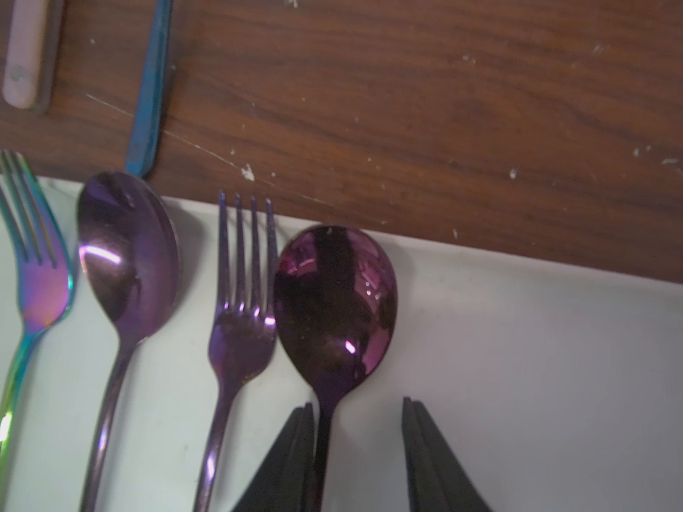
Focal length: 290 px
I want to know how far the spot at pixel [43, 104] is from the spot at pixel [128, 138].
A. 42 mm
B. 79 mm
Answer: A
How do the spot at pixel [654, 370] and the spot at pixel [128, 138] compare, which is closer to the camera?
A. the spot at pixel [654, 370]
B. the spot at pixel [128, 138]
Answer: A
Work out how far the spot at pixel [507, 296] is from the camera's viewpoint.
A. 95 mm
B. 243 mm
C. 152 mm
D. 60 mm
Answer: A
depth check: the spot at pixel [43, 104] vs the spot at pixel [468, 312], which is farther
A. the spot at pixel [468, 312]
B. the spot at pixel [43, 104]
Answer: B
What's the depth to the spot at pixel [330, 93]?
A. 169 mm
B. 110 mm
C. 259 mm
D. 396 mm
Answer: B
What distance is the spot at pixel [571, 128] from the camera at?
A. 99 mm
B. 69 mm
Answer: A
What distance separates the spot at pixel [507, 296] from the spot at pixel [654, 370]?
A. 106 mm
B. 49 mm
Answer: B
